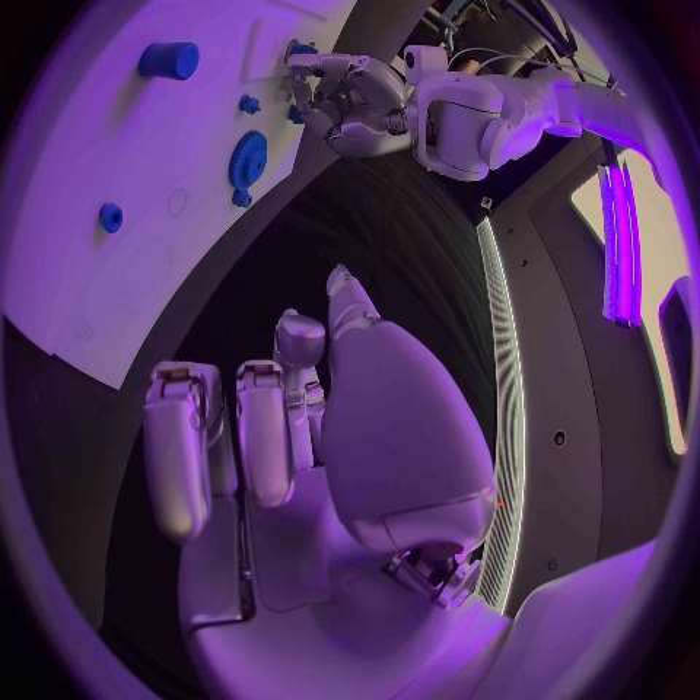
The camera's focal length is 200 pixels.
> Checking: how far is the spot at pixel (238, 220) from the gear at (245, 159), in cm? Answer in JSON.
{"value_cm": 11.8}
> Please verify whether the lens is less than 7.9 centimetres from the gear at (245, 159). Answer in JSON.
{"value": false}
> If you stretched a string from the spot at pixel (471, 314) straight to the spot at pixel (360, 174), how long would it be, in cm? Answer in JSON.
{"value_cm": 111.8}
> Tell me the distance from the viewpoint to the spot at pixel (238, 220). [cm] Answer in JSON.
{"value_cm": 26.1}
